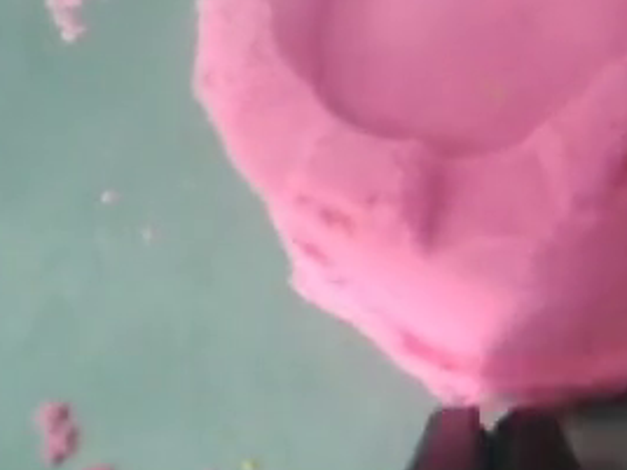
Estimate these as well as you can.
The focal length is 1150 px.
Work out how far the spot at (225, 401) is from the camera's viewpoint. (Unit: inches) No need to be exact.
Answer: 6
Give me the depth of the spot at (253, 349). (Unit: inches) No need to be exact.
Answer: 6
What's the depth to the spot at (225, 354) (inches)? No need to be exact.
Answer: 6
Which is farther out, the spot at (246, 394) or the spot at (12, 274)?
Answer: spot at (12, 274)
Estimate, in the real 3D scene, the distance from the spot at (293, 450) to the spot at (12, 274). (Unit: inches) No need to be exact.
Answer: 2
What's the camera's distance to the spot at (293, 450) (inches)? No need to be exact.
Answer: 5
